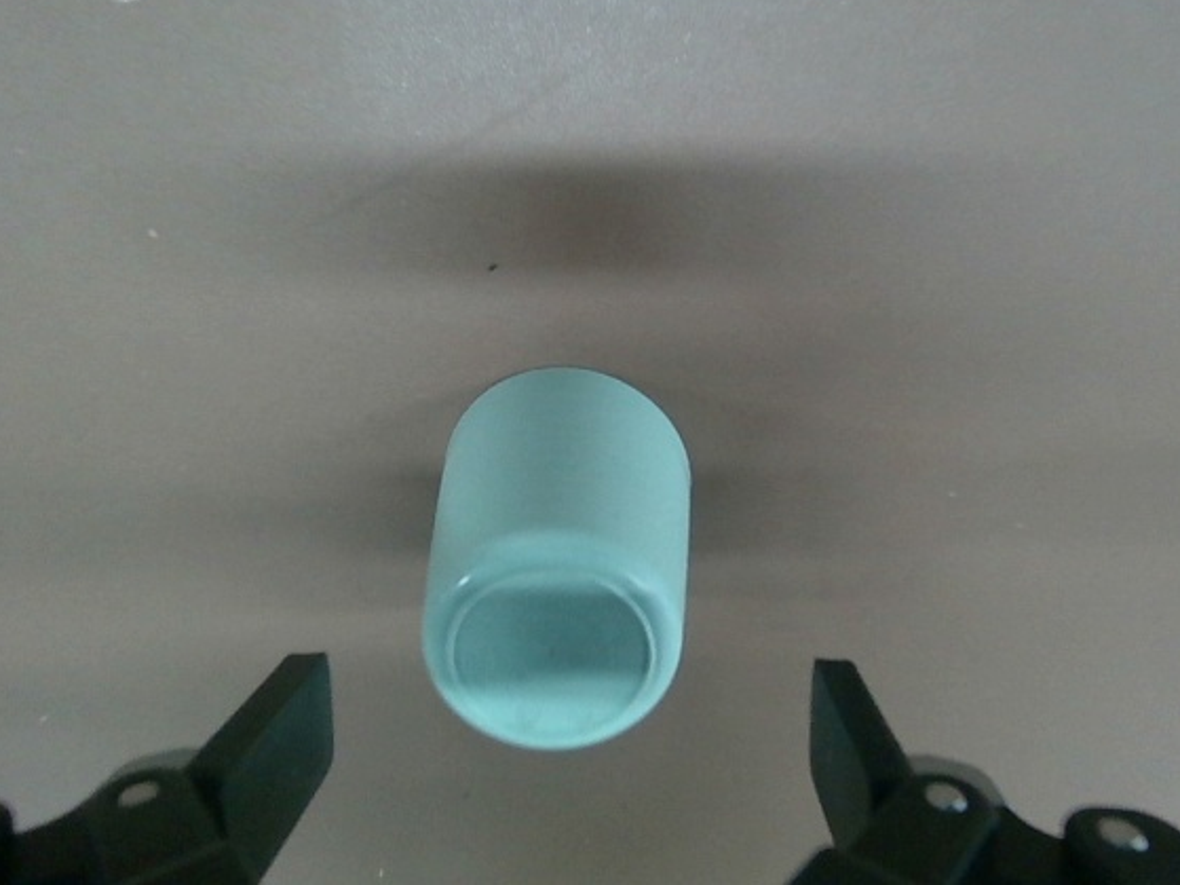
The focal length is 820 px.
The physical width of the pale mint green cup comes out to 0.06 m.
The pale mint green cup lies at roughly 0.17 m from the camera.
